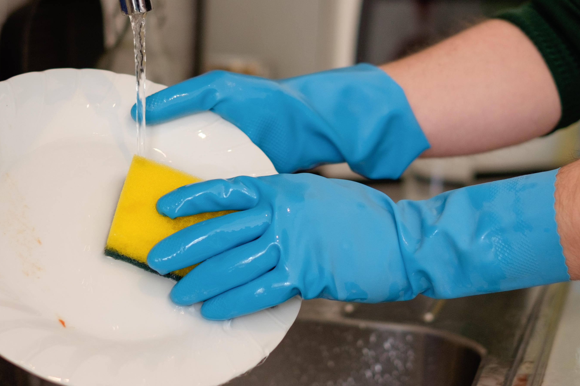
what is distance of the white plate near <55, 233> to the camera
83.5 centimeters
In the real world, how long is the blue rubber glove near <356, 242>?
27.4 centimeters
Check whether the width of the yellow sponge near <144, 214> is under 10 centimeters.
yes
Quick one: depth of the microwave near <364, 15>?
147.2 centimeters
